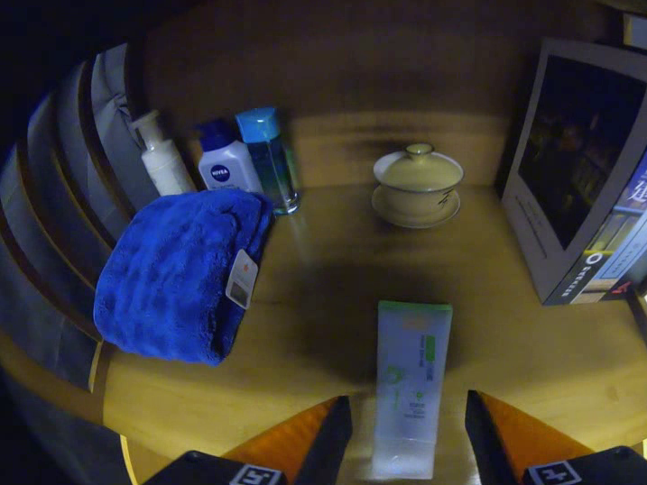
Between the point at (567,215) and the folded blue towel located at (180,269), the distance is 311 millimetres.
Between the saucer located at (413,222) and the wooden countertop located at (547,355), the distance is 199 millimetres.
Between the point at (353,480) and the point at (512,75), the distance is 455 millimetres.
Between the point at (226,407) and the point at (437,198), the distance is 290 millimetres.
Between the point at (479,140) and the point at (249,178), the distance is 277 millimetres.
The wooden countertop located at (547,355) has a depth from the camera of 163 millimetres.
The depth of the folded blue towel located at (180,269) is 232 millimetres.
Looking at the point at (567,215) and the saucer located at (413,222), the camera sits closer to the point at (567,215).
